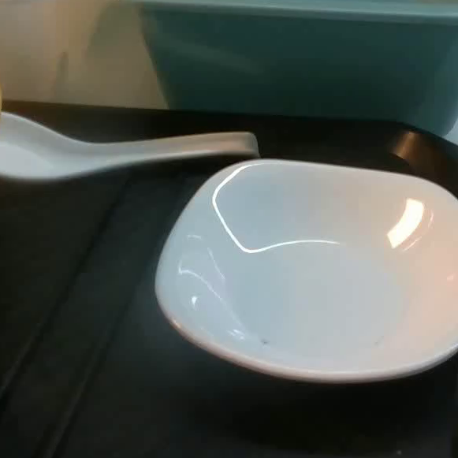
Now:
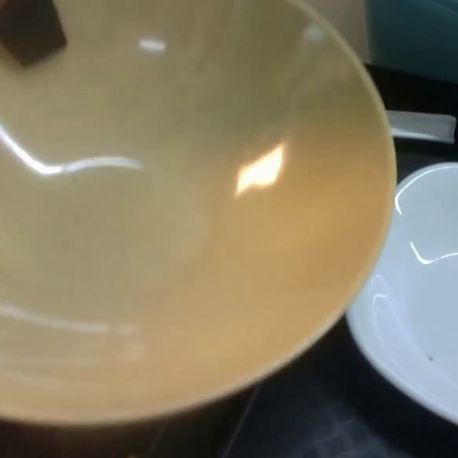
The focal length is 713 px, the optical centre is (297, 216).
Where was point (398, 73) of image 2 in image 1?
[200, 113]
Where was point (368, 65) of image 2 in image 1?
[166, 110]
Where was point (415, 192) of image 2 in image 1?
[223, 189]
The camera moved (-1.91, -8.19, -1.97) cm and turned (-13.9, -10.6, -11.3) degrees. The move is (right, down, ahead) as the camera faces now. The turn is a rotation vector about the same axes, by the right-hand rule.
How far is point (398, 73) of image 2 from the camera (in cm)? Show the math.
In image 1: (200, 113)
Lens distortion: small
With the camera's turn undone = (200, 113) rotated by (13.9, 10.6, 11.3) degrees = (372, -77)
Shift in y = -77 − 73 = -150 px
Pixels from centre = -77 − 216 = -293 px
Depth = (focal length × move down − pixels from centre × move ahead) / shift = (713 × (-8.19) − (-293) × (-1.97)) / (-150) = (-5839.47 − 577.21) / (-150) = -6416.68 / (-150) = 42.8 cm
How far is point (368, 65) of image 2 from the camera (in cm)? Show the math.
In image 1: (166, 110)
Lens distortion: small
With the camera's turn undone = (166, 110) rotated by (13.9, 10.6, 11.3) degrees = (337, -86)
Shift in y = -86 − 65 = -151 px
Pixels from centre = -86 − 216 = -302 px
Depth = (focal length × move down − pixels from centre × move ahead) / shift = (713 × (-8.19) − (-302) × (-1.97)) / (-151) = (-5839.47 − 594.94) / (-151) = -6434.41 / (-151) = 42.6 cm
